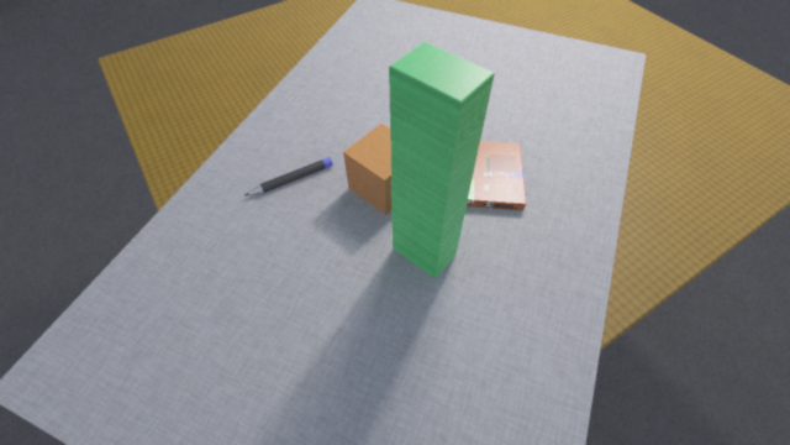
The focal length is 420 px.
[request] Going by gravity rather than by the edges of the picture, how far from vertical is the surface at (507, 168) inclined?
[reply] roughly 90°
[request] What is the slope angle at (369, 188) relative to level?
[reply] roughly 90°
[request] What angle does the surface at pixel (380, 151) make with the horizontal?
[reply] roughly 0°
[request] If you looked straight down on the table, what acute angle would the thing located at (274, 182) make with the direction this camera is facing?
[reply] roughly 61°
